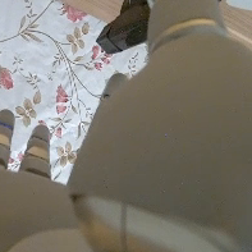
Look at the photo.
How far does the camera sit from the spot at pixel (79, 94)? 61.4 centimeters
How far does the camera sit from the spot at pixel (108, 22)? 62.9 centimeters
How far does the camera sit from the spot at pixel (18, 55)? 53.0 centimeters
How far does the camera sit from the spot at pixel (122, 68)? 67.2 centimeters
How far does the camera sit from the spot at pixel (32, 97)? 55.3 centimeters
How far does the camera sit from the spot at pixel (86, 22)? 61.2 centimeters
